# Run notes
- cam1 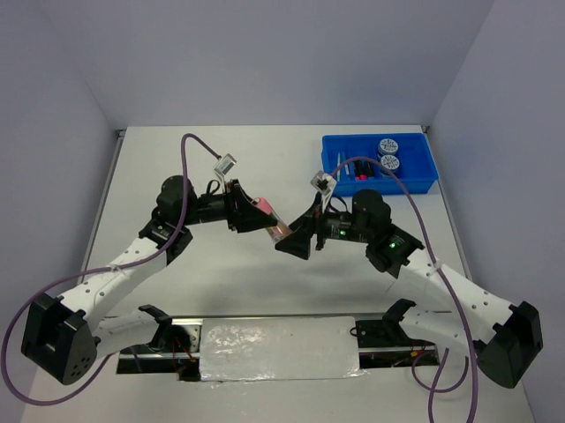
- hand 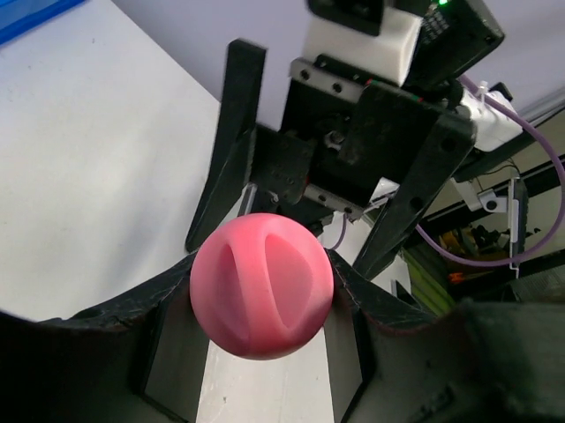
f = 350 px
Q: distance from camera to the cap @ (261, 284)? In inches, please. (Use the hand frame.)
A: 3.8 inches
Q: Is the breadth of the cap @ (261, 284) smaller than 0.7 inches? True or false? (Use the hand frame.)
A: false
